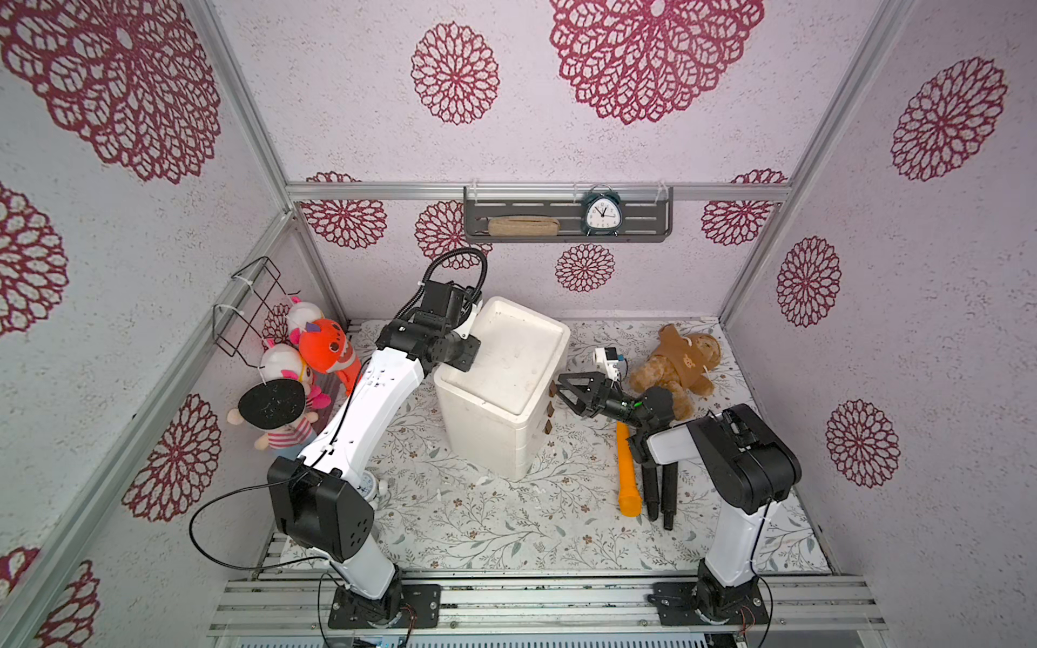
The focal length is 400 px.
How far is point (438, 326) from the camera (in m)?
0.609
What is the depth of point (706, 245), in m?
1.085
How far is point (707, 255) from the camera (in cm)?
111.8
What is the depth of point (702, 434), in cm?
55.8
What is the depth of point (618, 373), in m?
0.846
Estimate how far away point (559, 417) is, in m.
1.028
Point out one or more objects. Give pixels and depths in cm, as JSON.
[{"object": "white plastic drawer cabinet", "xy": [496, 413], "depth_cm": 73.4}]
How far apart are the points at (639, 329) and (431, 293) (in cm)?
79.1
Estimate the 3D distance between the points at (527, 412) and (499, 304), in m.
0.275
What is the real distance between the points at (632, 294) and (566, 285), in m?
0.205
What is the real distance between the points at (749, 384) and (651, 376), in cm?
38.7
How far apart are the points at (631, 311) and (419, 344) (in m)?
0.880
